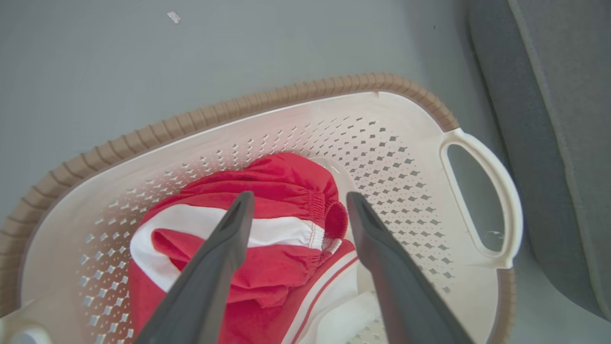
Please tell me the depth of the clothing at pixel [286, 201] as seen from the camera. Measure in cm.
I'd estimate 18.4 cm.

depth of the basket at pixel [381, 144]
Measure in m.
Approximately 0.221 m.

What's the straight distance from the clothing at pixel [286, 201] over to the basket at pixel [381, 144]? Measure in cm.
Best guess: 10.6 cm.

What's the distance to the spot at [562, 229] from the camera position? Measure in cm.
Roughly 28.9 cm from the viewpoint.

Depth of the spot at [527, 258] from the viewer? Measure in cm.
Around 38.3 cm.

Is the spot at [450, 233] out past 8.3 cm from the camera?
Yes.

